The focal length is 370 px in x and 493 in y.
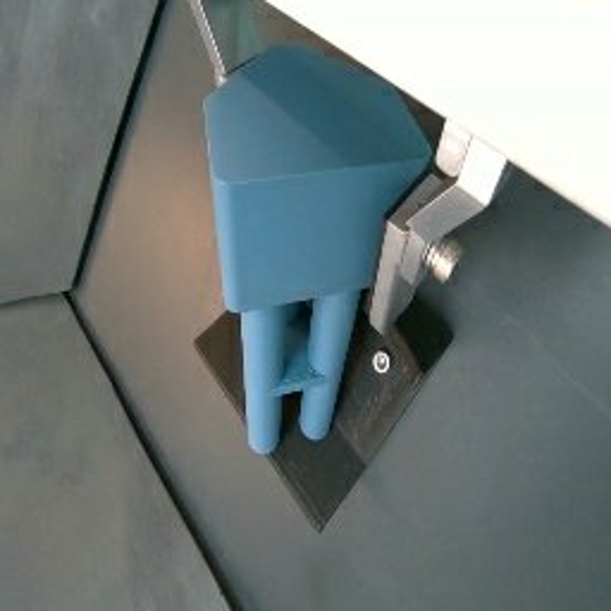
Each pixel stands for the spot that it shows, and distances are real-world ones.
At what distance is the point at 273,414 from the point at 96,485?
0.21 metres

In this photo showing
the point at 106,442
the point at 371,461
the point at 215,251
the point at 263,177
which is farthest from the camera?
the point at 106,442

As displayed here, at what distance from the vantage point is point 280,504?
0.27m

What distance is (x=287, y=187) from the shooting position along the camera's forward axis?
0.356 feet

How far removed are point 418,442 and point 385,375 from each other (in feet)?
0.11

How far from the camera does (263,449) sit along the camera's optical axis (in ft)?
0.70

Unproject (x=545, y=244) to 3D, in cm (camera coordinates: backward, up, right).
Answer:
(-17.7, 2.2, 11.8)

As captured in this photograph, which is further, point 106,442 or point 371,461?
point 106,442

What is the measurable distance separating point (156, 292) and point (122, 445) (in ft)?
0.35

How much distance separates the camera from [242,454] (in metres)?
0.28

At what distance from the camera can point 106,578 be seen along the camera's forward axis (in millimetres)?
289

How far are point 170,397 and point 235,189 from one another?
24.6 cm

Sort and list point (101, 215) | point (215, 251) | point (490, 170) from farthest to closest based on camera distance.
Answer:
point (101, 215), point (215, 251), point (490, 170)

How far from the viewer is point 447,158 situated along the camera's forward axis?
0.330ft

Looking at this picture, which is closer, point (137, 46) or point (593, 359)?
point (593, 359)

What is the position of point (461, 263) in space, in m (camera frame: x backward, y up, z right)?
(-0.196, 0.016, 0.086)

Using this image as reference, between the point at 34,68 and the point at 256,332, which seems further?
the point at 34,68

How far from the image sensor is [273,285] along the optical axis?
0.440 feet

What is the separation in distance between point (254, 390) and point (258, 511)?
0.420 ft

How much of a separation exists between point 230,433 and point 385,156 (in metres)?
0.22

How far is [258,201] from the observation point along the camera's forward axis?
0.360 ft

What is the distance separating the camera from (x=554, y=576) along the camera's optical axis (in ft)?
0.60

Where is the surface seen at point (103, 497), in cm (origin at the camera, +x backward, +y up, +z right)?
(-31.1, -12.2, -16.4)
